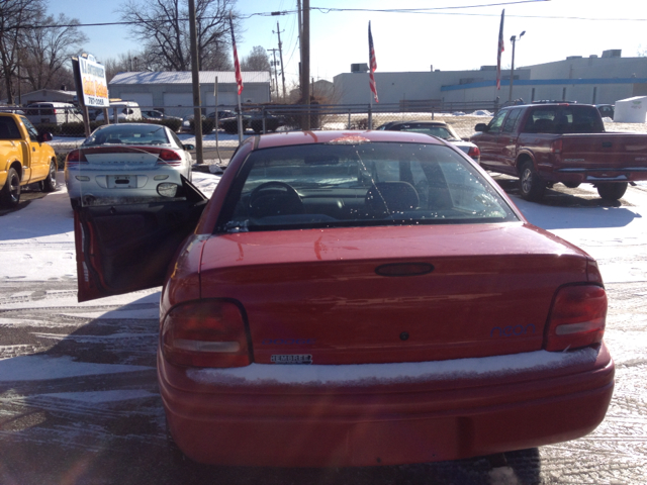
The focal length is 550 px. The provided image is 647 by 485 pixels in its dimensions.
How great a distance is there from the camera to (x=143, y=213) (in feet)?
11.6

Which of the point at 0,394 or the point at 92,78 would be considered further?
the point at 92,78

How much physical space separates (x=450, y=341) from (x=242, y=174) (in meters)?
1.51

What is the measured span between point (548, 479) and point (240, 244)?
5.90 feet

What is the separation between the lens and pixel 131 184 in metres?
8.26

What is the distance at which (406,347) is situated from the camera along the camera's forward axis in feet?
6.78

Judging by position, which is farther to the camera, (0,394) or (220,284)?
(0,394)

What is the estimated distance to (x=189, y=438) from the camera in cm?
202

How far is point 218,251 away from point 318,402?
0.74 m

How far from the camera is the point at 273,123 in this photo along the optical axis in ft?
82.7

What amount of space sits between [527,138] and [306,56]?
10.2 meters

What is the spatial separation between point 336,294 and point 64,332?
323 centimetres

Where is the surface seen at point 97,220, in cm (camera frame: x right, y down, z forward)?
(-136, -13, 329)

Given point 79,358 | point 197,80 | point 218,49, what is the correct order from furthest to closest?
point 218,49
point 197,80
point 79,358

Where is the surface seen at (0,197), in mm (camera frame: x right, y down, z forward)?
(-5510, -767, 9352)

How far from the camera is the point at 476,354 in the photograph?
2.11 meters

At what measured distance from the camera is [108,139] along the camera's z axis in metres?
9.51

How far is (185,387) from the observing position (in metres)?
2.04

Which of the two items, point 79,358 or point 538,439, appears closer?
point 538,439

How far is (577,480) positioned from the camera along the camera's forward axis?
2561 mm

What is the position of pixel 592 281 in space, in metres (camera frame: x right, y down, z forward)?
(1.08, 0.16, 2.20)

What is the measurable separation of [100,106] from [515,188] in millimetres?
9427

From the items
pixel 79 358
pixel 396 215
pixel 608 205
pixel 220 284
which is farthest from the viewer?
pixel 608 205
